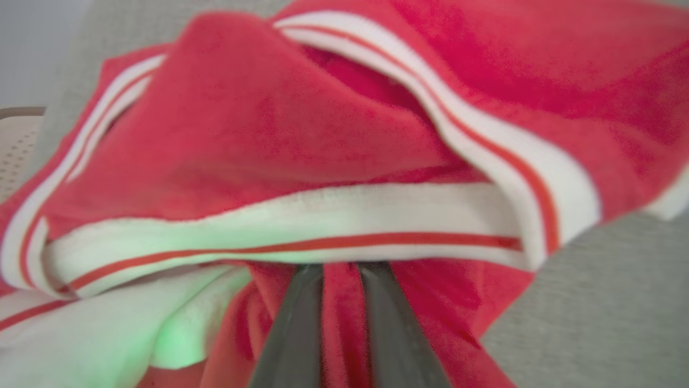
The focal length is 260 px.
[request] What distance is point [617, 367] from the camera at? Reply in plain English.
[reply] Point [617, 367] sits about 12.7 centimetres away.
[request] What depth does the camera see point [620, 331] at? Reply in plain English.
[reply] 13.1 centimetres or so.
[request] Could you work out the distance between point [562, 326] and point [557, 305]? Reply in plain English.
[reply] 1.0 centimetres or so.
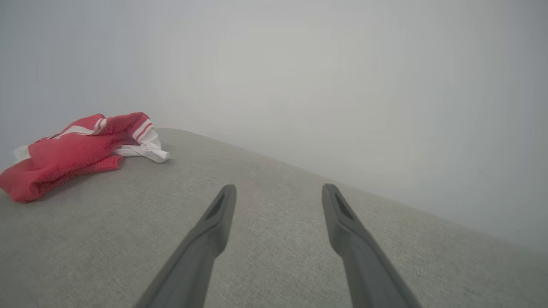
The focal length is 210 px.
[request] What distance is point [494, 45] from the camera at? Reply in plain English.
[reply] Point [494, 45] sits about 25.8 centimetres away.
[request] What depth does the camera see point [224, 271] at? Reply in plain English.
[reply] 20.0 centimetres or so.
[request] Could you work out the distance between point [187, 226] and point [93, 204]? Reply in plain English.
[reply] 14.5 centimetres or so.
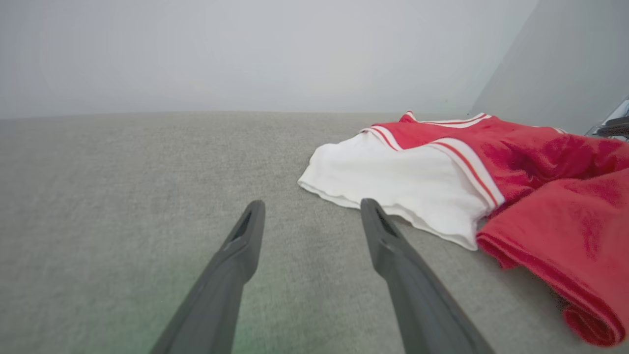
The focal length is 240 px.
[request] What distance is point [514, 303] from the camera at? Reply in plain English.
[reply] Point [514, 303] sits about 15.1 centimetres away.
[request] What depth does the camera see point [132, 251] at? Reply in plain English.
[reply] 14.2 centimetres or so.
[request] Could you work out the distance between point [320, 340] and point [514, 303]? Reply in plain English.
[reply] 13.1 centimetres or so.
